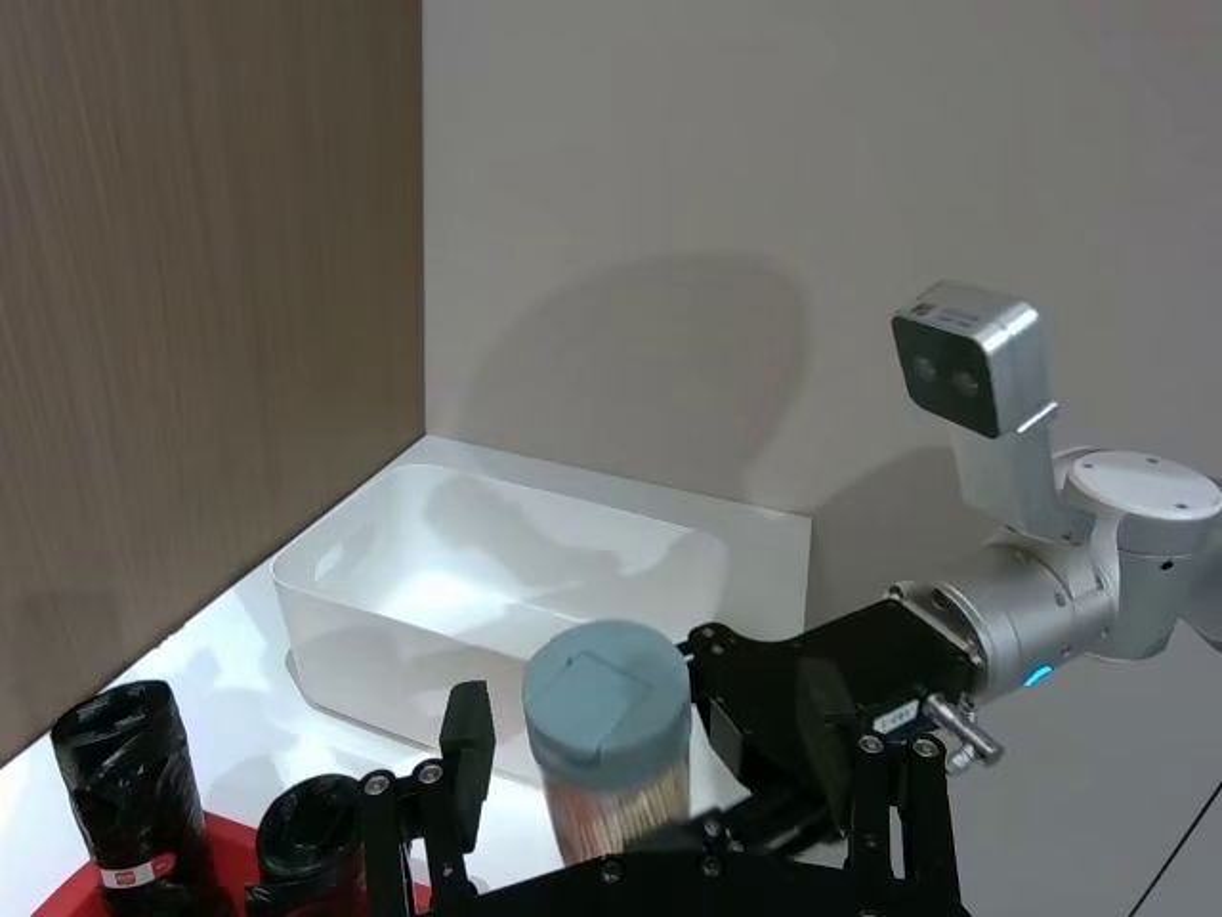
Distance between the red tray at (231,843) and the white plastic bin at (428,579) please Approximately 316 mm.
